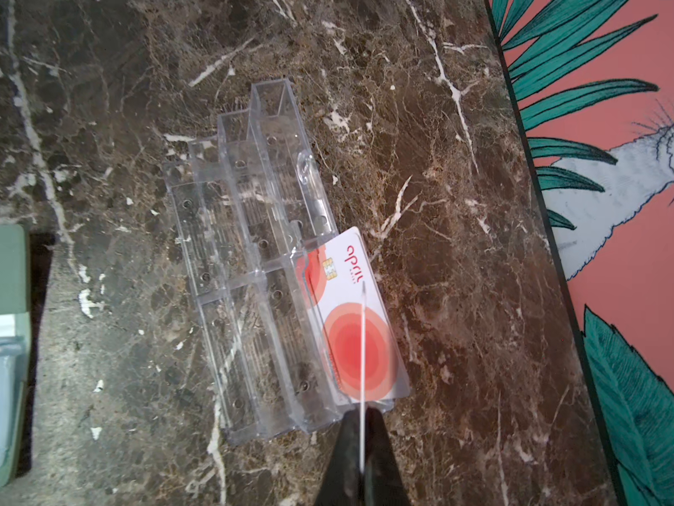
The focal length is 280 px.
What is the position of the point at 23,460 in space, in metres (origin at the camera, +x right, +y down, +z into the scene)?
(-0.204, 0.127, 0.199)

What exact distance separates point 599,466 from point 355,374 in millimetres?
321

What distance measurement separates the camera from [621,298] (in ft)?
0.935

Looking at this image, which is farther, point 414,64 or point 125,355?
point 414,64

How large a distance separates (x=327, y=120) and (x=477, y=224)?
0.196 m

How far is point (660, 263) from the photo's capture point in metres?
0.253

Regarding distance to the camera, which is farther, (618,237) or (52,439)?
(618,237)

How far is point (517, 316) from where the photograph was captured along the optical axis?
291 millimetres

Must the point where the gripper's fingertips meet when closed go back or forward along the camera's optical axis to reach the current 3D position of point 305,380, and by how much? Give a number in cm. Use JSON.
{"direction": "forward", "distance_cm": 14.6}

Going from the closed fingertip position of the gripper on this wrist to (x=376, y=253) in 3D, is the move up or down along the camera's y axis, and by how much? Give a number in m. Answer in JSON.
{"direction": "up", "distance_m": 0.052}

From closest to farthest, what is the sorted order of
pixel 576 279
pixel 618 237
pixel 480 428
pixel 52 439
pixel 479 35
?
pixel 52 439, pixel 480 428, pixel 618 237, pixel 576 279, pixel 479 35

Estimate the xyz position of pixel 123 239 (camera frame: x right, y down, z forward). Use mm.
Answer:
(-169, -9, 241)

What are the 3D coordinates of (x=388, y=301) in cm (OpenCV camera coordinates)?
(5.0, 4.4, 26.9)

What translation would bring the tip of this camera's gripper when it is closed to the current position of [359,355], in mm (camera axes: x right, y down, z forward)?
(7, 0, 61)

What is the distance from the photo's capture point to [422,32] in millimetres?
361

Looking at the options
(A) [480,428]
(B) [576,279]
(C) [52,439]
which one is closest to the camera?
(C) [52,439]

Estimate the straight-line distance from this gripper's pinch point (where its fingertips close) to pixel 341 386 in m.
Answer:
0.076

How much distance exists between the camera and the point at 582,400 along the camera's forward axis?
282 mm

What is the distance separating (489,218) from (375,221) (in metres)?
0.139

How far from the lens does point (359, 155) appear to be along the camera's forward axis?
301 millimetres

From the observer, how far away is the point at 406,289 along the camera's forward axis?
275 millimetres

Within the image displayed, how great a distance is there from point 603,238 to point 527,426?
0.214m

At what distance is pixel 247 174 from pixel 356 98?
14.6 cm

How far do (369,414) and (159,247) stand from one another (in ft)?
0.747

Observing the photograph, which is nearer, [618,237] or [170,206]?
[170,206]

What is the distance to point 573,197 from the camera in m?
0.328

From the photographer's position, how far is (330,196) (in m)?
0.283
